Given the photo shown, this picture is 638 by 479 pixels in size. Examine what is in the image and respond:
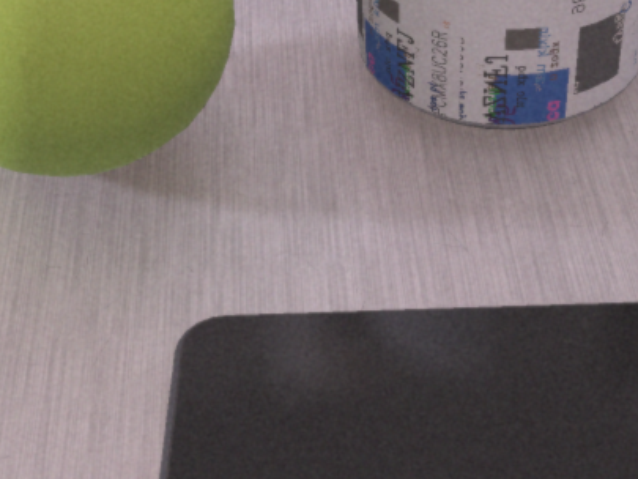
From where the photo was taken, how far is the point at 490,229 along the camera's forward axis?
0.301m

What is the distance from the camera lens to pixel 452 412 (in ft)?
0.836

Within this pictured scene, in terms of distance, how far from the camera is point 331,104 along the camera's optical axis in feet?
1.102

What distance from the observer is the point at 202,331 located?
0.273m

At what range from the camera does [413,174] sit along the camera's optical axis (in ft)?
1.036

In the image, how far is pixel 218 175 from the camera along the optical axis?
0.319m

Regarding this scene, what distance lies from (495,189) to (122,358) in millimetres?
93

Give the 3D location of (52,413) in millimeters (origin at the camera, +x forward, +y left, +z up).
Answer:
(271, 52, -34)

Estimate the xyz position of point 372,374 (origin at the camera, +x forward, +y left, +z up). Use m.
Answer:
(0.262, -0.010, -0.026)

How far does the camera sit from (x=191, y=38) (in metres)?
0.288

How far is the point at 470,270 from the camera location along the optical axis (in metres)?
0.292

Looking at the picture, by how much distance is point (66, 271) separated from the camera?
0.299m

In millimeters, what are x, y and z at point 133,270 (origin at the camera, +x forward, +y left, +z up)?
(298, 40, -7)
